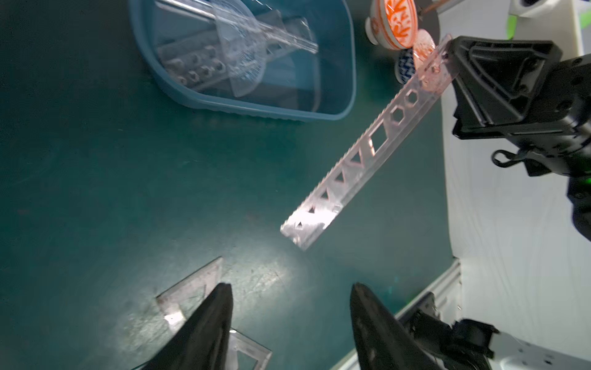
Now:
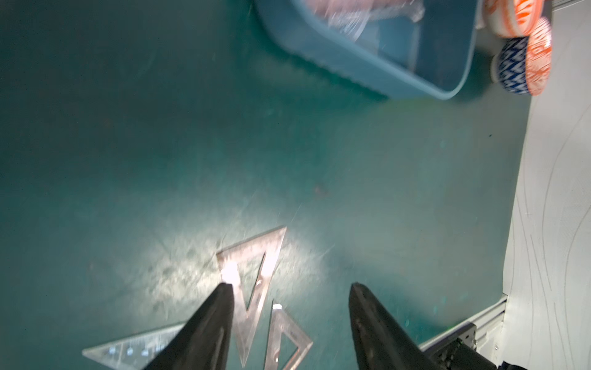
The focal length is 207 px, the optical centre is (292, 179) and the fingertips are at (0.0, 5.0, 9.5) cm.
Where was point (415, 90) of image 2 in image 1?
[312, 118]
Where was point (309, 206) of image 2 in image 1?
[242, 233]
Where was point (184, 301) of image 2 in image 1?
[130, 349]
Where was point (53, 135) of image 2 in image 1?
out of view
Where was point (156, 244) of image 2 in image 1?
[90, 306]
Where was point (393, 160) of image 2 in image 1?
[319, 172]
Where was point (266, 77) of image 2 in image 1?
[177, 133]
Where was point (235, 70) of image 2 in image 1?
[144, 136]
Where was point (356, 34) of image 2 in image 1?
[259, 77]
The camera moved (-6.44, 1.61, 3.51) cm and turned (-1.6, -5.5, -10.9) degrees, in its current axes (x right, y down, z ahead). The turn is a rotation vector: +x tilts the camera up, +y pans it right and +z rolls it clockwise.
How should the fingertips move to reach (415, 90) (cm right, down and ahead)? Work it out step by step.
Match in image 1: (312, 118)
Lens distortion: small
Corrected for the turn = (312, 118) rotated by (1.6, 5.5, 10.9) degrees = (345, 118)
Parallax in x = 345 - 415 = -70 px
Pixels from centre = 345 - 292 = 53 px
Depth = (focal length * move right - pixels from centre * move ahead) / parallax = (207 * (-6.44) - 53 * 3.51) / (-70) = (-1333.08 - 186.03) / (-70) = -1519.11 / (-70) = 21.7 cm
Right of the camera ≈ 12.8 cm
Down from the camera ≈ -8.7 cm
From the fingertips = (right, down, depth) - fingertips = (12.8, -8.7, 21.7) - (0.0, 5.0, 9.5) = (12.8, -13.7, 12.2) cm
Between the fingers? no
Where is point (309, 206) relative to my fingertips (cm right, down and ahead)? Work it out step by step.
Match in image 1: (242, 233)
Lens distortion: small
Corrected for the turn = (242, 233) rotated by (1.6, 5.5, 10.9) degrees = (254, 218)
Parallax in x = 254 - 309 = -55 px
Pixels from centre = 254 - 292 = -38 px
Depth = (focal length * move right - pixels from centre * move ahead) / parallax = (207 * (-6.44) - (-38) * 3.51) / (-55) = (-1333.08 - (-133.38)) / (-55) = -1199.7 / (-55) = 21.8 cm
Right of the camera ≈ 1.7 cm
Down from the camera ≈ 2.6 cm
From the fingertips = (right, down, depth) - fingertips = (1.7, 2.6, 21.8) - (0.0, 5.0, 9.5) = (1.7, -2.4, 12.3) cm
Between the fingers? no
